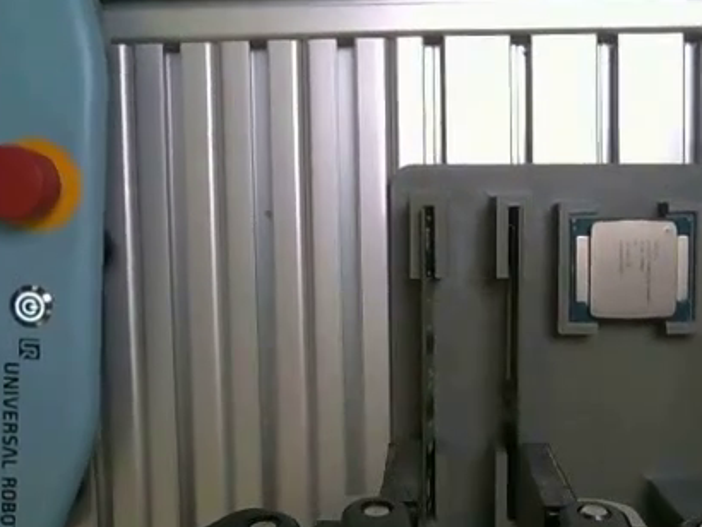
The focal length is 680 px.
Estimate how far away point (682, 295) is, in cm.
29.1
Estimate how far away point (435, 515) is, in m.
0.31
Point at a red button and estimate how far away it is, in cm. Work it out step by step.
Position in the image: (14, 180)
Opposite edges: (16, 146), (16, 221)
Size in pixels = 221 − 146 = 75 px
Physical size ≈ 2.8 cm
Distance = focal length × physical size ÷ size in pixels = 680 × 2.8 ÷ 75 = 25.4 cm
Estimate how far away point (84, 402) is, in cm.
27.8
